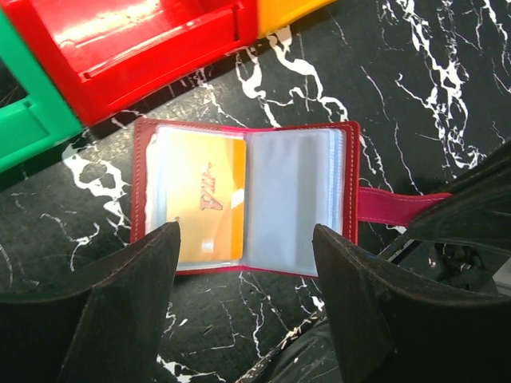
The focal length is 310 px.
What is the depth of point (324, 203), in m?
0.194
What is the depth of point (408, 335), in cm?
6.1
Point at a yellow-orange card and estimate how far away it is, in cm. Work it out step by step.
Pixel: (206, 163)
Opposite edges: (204, 132), (204, 261)
Apparent size = 261 - 132 = 129 px
Real size ≈ 8.5 cm
Distance = focal length · real size / apparent size = 310 · 8.5 / 129 = 20.4 cm
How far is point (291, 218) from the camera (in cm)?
20.8
